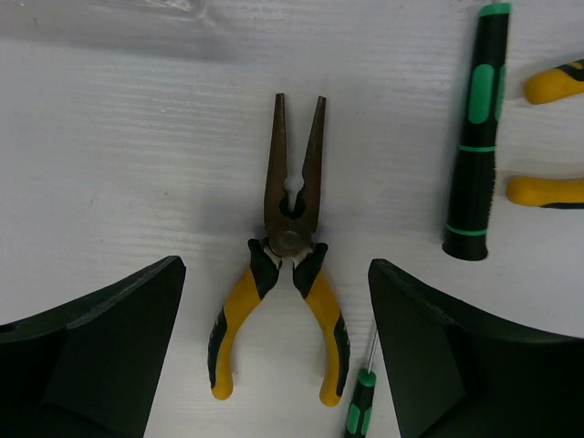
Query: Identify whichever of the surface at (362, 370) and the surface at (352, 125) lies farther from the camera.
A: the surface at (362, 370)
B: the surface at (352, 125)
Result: A
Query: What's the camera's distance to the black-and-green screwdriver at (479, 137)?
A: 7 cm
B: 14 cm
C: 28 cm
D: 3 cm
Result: B
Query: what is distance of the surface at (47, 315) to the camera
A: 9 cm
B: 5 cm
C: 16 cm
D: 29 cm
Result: A
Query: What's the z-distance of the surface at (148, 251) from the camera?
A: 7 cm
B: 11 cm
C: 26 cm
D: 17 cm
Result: D
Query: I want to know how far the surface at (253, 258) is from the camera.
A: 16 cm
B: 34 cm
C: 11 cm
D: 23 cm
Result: A
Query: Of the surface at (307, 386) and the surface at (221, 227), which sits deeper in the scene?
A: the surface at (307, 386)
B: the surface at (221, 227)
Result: A
